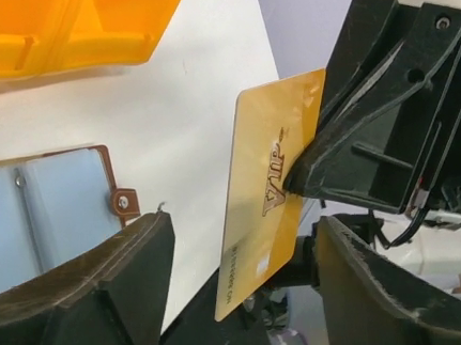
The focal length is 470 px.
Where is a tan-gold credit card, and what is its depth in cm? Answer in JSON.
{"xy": [278, 107], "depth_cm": 15.5}
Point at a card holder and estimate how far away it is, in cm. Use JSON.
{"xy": [70, 175], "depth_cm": 31.8}
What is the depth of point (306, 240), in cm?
55.5
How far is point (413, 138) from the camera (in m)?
0.225
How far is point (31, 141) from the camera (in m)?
0.306
